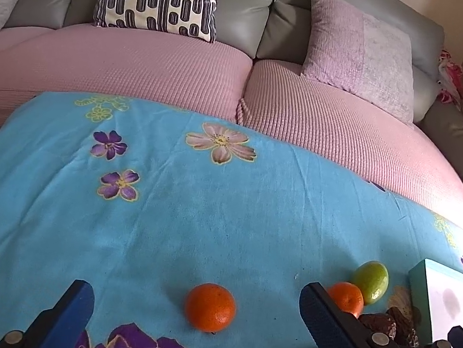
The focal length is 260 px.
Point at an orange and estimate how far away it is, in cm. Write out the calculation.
Position in the image: (210, 304)
Endpoints: (187, 319), (232, 296)
Size in pixels = √((232 − 187)² + (319 − 296)²) = 51 px
Physical size ≈ 3.5 cm
Distance from the camera = focal length × physical size / size in pixels = 260 × 3.5 / 51 = 17.8 cm
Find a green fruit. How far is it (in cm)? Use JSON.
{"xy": [370, 276], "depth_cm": 19.6}
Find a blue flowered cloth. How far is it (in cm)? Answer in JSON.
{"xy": [142, 200], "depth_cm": 23.8}
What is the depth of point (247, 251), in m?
0.224
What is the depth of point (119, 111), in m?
0.318
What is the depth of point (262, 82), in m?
0.570
